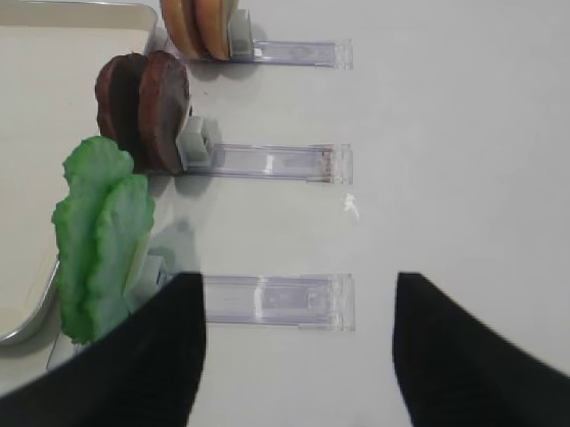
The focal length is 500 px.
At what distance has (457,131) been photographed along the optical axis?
43.5 cm

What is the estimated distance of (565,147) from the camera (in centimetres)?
41.8

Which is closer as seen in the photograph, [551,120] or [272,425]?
[272,425]

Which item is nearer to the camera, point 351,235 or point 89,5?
point 351,235

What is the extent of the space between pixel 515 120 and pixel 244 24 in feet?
0.87

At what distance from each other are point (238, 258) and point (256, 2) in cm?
33.0

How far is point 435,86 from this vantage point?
46.9cm

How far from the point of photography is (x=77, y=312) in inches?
9.94

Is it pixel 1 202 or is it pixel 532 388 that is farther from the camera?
pixel 1 202

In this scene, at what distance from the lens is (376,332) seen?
1.088 ft

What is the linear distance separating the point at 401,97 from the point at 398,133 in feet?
0.15

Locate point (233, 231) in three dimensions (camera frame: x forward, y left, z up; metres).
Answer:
(0.383, 0.039, -0.014)

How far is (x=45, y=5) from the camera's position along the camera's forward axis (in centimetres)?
52.5

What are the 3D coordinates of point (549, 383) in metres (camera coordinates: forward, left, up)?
(0.071, -0.038, -0.024)

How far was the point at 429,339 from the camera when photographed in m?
0.10

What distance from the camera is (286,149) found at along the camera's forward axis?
1.409 ft

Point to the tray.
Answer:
(22, 248)

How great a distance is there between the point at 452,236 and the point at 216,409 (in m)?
0.21
